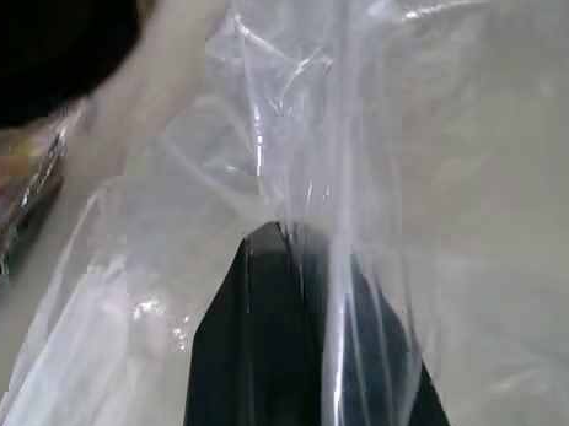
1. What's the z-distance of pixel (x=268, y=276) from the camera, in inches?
The camera is 2.8 in from pixel (x=268, y=276).
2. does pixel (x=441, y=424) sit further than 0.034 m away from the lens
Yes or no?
Yes
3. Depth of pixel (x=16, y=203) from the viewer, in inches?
Maybe 13.6 in.
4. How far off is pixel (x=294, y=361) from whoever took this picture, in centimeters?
I'd say 6.3 cm.
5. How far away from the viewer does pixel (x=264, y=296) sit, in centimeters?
Approximately 6.9 cm.
